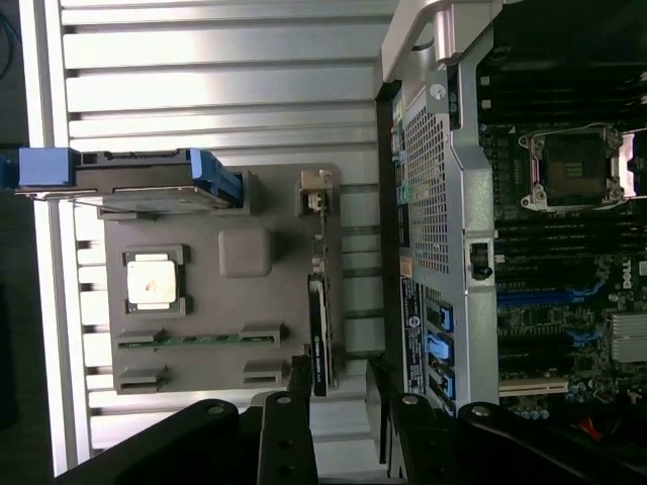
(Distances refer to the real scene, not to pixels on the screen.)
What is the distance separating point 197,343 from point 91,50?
0.29 metres

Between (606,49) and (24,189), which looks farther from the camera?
(606,49)

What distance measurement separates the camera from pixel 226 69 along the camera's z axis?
0.38 m

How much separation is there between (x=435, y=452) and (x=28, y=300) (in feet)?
4.80

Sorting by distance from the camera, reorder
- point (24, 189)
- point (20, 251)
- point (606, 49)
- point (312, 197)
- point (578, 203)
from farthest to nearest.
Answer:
point (20, 251) → point (578, 203) → point (606, 49) → point (312, 197) → point (24, 189)

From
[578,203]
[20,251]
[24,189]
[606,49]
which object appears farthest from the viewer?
[20,251]

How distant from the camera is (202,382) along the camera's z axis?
1.220 ft

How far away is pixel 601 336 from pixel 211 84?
43.5 cm

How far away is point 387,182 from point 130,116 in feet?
0.82

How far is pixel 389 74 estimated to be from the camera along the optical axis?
0.31 meters

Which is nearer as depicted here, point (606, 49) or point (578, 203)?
point (606, 49)

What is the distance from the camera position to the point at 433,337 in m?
0.26

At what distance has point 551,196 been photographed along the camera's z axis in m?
0.36

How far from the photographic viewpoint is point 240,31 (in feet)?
1.22

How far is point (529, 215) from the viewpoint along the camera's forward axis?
36.3cm

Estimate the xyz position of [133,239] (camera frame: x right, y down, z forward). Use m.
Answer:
(-0.174, -0.007, 0.366)

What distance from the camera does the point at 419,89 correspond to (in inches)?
12.11

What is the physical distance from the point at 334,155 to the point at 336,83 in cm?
6.8

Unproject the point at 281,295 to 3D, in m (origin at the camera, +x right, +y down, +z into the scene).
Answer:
(-0.039, 0.045, 0.374)

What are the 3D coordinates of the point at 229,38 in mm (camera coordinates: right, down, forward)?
(-87, -196, 371)

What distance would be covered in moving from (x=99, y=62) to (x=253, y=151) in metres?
0.17

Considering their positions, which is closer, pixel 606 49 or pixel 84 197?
pixel 84 197

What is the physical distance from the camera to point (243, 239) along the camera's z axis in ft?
0.76
